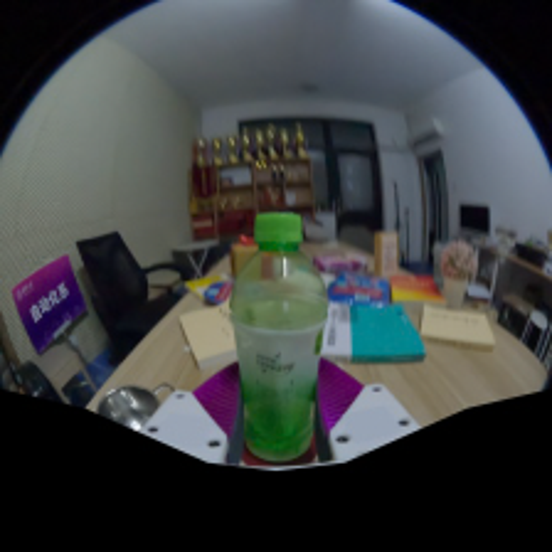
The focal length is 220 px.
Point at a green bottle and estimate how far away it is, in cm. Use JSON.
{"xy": [279, 304], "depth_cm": 9.1}
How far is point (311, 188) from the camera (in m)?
2.877
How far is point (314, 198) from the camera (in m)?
2.916
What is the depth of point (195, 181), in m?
2.789
